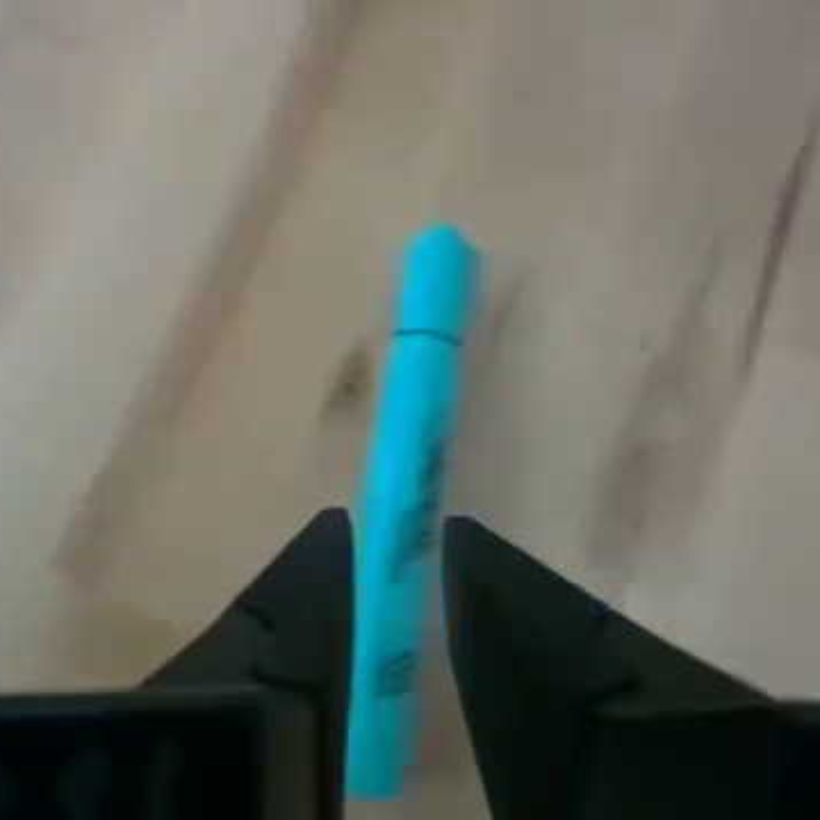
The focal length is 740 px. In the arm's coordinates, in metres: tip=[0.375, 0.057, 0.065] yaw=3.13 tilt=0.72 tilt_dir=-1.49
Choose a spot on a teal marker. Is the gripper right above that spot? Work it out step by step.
Teal marker: pixel (399, 527)
Going straight down, the gripper lands at: (406, 581)
Error right in the image ~ 0.000 m
Error up in the image ~ 0.011 m
Image right, in the arm's axes = (cos(yaw), sin(yaw)) = (cos(3.13), sin(3.13)) = (-1.000, 0.012)
Image up, in the arm's axes = (-sin(yaw), cos(yaw)) = (-0.012, -1.000)
Move = error right * image right + error up * image up = 0.000 * (-1.000, 0.012) + 0.011 * (-0.012, -1.000) = (0.000, -0.011) m
Target = tip + move = (0.375, 0.057) + (0.000, -0.011) = (0.375, 0.046) m
Length of the move = sqrt(0.000**2 + (-0.011)**2) = 0.011 m
Lined up (within 0.02 m)? 0.011 < 0.02, so yes
